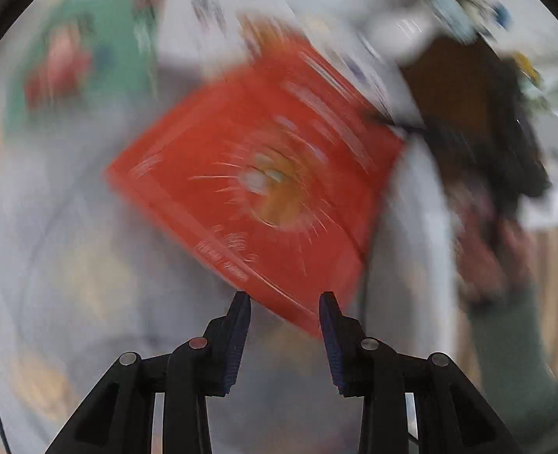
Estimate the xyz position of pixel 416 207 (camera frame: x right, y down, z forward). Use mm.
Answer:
(186, -28, 287)

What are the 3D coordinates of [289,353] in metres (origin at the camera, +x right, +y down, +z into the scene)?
(0.007, 0.092, 0.158)

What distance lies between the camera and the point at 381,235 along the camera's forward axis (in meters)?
0.231

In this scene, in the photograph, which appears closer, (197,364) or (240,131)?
(197,364)

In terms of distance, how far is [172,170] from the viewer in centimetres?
12.8

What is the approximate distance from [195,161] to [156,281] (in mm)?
73

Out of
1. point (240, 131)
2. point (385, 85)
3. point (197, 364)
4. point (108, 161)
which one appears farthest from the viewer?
point (385, 85)

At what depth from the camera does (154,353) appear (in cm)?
11.2

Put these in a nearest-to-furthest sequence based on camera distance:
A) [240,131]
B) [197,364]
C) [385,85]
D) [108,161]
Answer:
[197,364], [108,161], [240,131], [385,85]

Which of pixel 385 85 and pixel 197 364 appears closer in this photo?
pixel 197 364

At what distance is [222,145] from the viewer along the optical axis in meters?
0.145

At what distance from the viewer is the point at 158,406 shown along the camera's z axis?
10.2 cm

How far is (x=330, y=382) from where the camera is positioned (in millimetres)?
172

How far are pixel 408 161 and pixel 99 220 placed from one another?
35.6 cm

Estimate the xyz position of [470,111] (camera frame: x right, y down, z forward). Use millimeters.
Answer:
(376, -234, 321)

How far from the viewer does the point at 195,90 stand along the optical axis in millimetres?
150

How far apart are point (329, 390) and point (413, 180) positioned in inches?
11.14

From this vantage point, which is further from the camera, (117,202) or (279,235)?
(279,235)

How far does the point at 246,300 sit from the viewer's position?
10.7cm

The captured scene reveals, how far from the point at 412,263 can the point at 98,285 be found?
1.007 ft

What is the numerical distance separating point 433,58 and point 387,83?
0.673ft

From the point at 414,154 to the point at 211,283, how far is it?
0.346m

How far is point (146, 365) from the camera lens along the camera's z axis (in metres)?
0.064
